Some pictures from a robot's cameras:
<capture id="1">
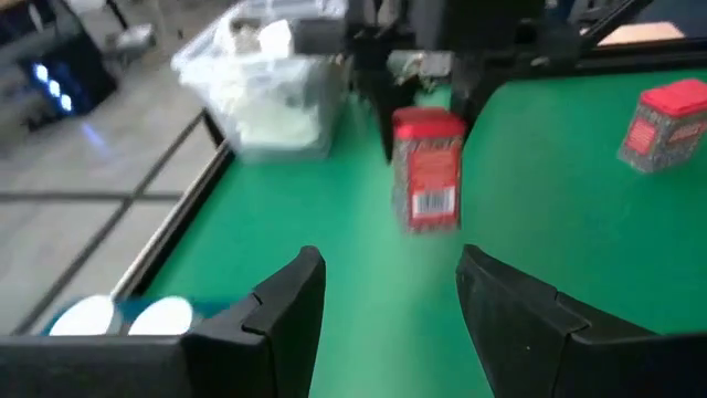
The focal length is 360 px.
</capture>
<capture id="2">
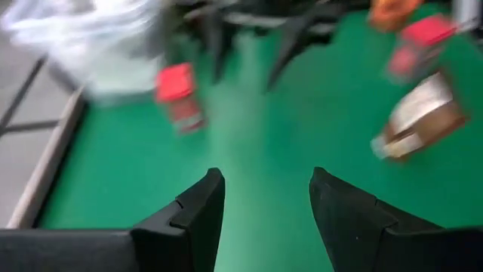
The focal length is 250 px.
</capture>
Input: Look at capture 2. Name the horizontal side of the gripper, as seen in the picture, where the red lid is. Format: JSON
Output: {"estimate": "right"}
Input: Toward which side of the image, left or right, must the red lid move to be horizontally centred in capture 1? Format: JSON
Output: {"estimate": "left"}
